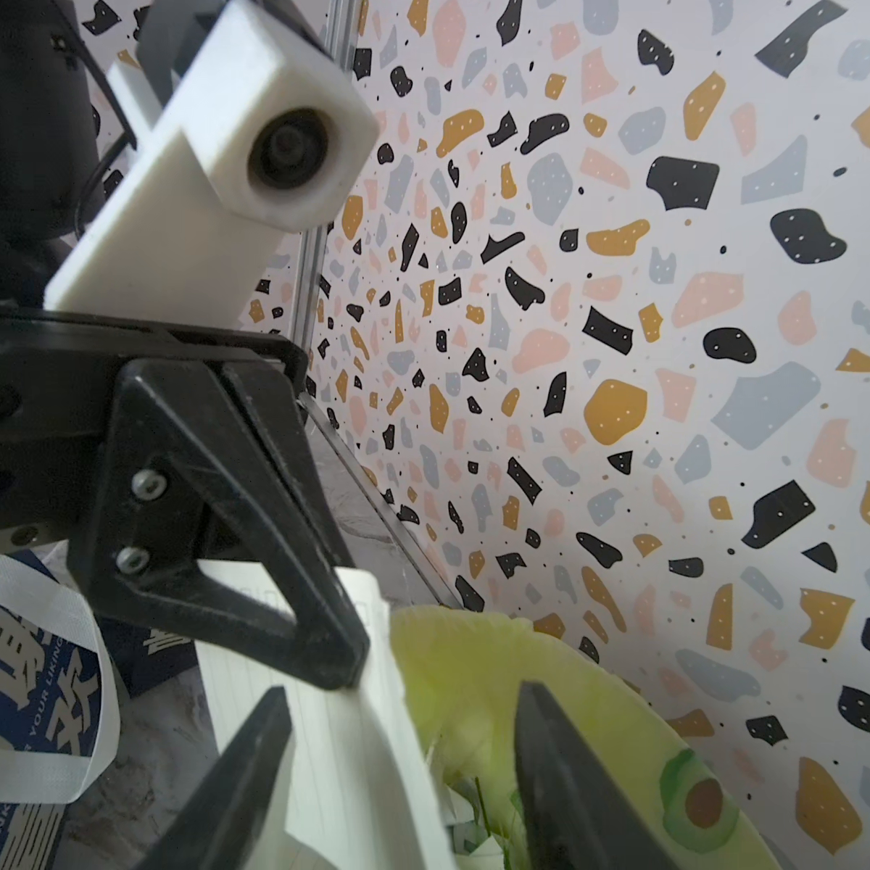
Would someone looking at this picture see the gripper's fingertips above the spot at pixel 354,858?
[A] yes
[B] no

A

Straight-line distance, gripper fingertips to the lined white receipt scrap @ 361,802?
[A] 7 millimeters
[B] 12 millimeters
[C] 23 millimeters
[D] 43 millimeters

C

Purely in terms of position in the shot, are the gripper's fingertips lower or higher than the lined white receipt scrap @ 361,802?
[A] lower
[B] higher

B

